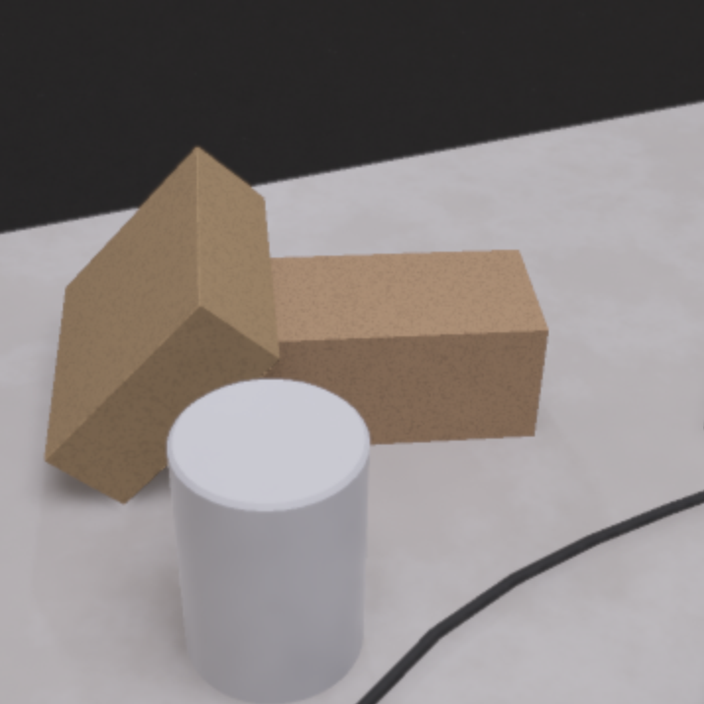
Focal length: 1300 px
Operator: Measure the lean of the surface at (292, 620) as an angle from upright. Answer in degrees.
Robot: 0
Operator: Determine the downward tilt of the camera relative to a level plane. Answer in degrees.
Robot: 36
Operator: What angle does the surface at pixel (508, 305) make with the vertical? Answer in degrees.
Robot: 90
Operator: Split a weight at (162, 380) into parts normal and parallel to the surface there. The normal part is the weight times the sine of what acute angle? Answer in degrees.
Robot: 0
